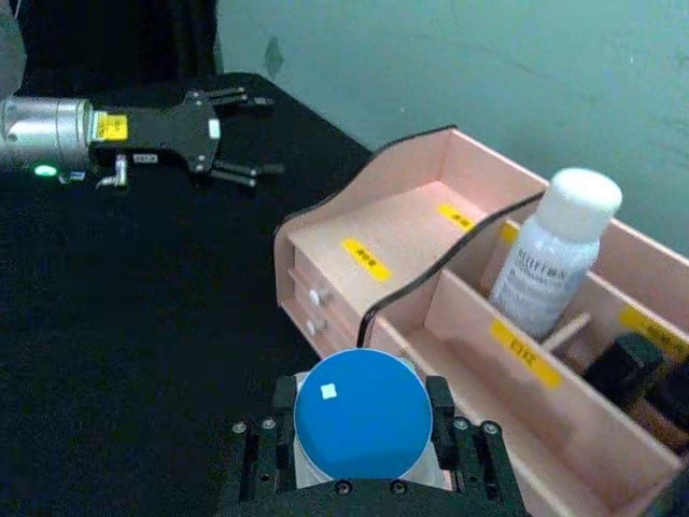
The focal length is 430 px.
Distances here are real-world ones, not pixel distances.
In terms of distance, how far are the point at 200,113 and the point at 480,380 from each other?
30.6 centimetres

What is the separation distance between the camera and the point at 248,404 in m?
0.317

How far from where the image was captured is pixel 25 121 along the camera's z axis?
0.995ft

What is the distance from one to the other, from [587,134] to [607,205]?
210 millimetres

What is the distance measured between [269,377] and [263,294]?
0.091 m

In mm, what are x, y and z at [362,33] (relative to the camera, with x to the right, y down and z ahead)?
(27, -302, 565)

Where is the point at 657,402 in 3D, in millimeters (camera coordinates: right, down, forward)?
(162, 74, 216)

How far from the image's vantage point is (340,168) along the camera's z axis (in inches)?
23.17

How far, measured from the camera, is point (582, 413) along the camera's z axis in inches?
9.13

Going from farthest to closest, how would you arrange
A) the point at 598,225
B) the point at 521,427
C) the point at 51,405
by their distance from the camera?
the point at 51,405 → the point at 521,427 → the point at 598,225

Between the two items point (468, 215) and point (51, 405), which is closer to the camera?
point (51, 405)

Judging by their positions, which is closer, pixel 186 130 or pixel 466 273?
pixel 466 273

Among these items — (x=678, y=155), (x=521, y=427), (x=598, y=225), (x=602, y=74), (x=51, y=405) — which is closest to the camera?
(x=598, y=225)

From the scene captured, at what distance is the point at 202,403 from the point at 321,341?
0.339 feet

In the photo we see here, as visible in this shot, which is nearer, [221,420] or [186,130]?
[221,420]

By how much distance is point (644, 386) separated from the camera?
234 millimetres

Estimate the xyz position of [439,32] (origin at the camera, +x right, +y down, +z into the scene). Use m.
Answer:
(0.109, -0.250, 0.466)

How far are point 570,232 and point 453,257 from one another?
82 millimetres

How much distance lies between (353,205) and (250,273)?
0.129m

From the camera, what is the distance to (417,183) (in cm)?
40.2

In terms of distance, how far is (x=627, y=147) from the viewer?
35.8 cm

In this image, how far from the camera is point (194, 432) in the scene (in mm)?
298

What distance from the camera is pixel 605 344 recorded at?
0.272 m
